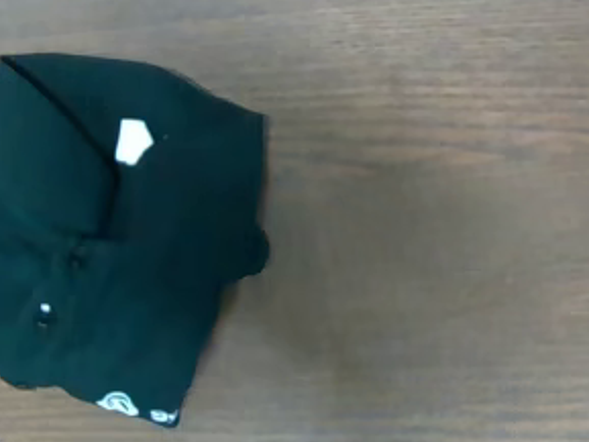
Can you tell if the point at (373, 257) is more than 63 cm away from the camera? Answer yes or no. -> no
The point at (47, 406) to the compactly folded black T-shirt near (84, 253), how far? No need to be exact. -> about 10 cm
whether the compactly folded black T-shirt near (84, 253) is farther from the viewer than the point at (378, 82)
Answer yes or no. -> no
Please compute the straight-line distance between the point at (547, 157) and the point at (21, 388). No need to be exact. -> about 35 cm
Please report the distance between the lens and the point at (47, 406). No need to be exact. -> about 40 cm
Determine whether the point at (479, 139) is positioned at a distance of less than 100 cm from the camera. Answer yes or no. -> yes
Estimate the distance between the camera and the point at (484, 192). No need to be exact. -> about 43 cm
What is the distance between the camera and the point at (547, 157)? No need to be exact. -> about 43 cm
